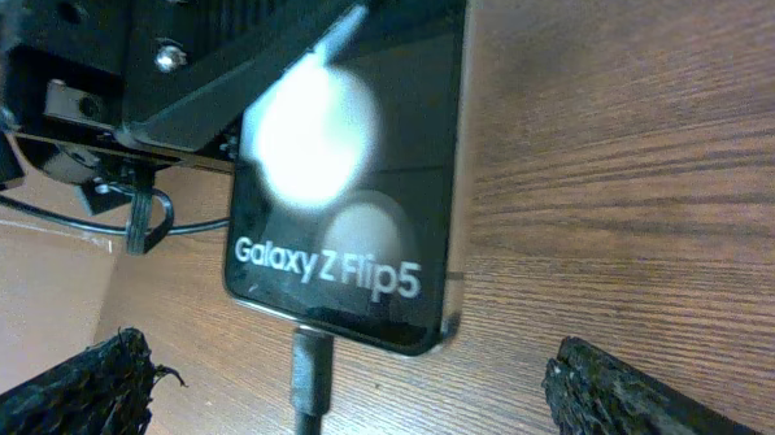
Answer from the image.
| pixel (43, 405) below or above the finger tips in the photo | Below. |
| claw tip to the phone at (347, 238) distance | 0.026 meters. |
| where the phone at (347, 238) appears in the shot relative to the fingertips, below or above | Above. |
